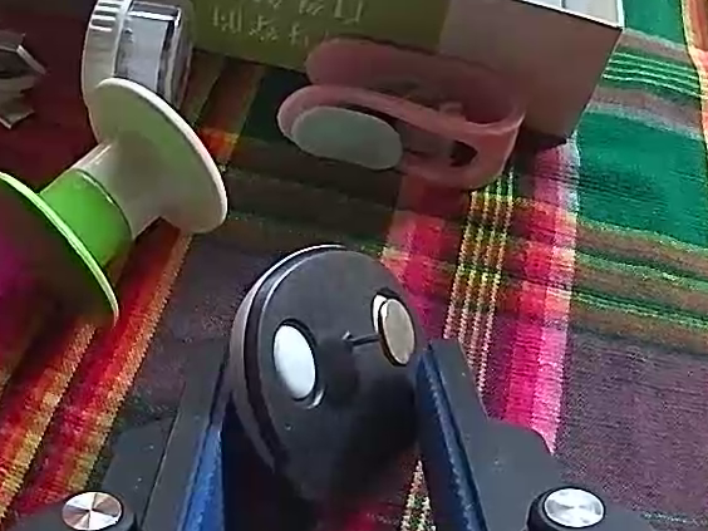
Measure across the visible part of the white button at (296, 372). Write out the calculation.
Real span ≈ 1.1 cm
Opposite edges: (282, 324), (305, 399)
Apparent span = √((305 − 282)² + (399 − 324)²) = 78 px
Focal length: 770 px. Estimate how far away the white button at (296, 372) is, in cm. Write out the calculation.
Depth = focal length × real span / apparent span = 770 × 1.1 / 78 = 10.9 cm
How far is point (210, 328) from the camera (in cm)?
13.7
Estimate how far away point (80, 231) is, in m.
0.12
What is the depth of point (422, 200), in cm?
16.1
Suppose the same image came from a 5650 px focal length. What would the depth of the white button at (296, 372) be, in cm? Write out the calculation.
Depth = focal length × real span / apparent span = 5650 × 1.1 / 78 = 79.7 cm
